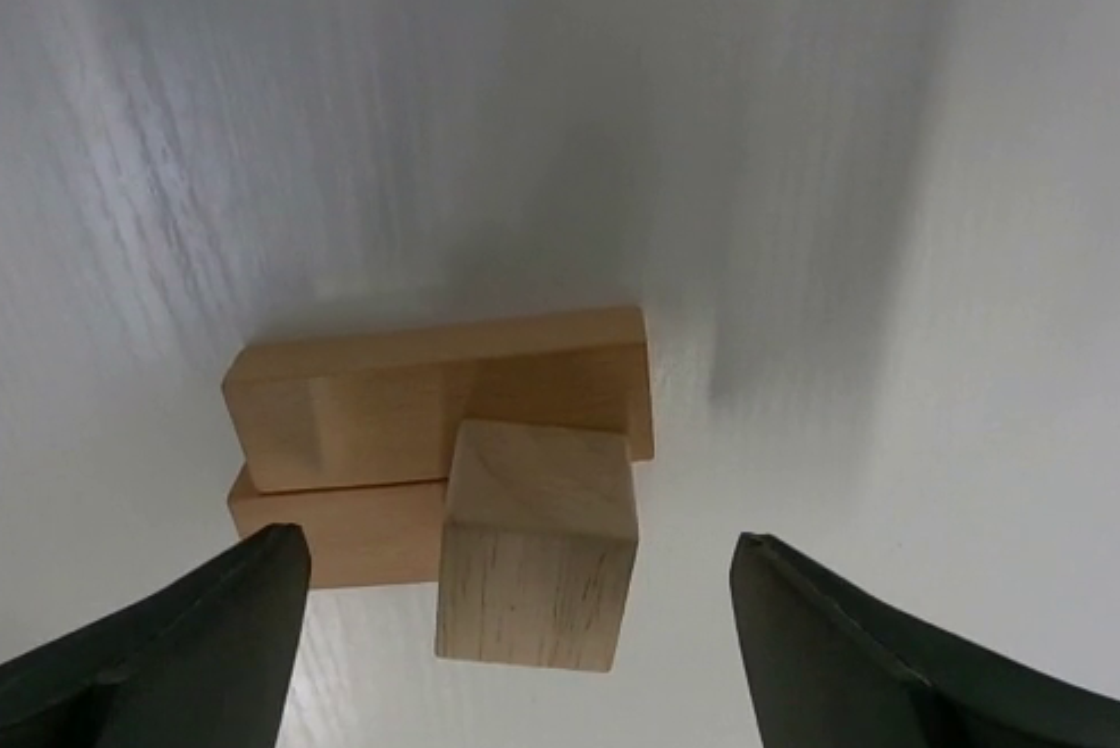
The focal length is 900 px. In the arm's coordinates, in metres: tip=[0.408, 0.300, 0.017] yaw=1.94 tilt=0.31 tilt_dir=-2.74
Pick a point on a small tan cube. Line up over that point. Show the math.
Small tan cube: pixel (539, 544)
Where the gripper would land: (510, 554)
Offset right in the image ≈ 0.005 m
Offset up in the image ≈ 0.010 m
Image right, in the arm's axes = (cos(yaw), sin(yaw)) = (cos(1.94), sin(1.94)) = (-0.361, 0.933)
Image up, in the arm's axes = (-sin(yaw), cos(yaw)) = (-0.933, -0.361)
Move = offset right × image right + offset up × image up = 0.005 × (-0.361, 0.933) + 0.010 × (-0.933, -0.361) = (-0.011, 0.001) m
Target = tip + move = (0.408, 0.300) + (-0.011, 0.001) = (0.397, 0.301) m
Distance to move = √((-0.011)² + 0.001²) = 0.011 m
Lined up before the move (within 0.02 m)? 0.011 < 0.02, so yes
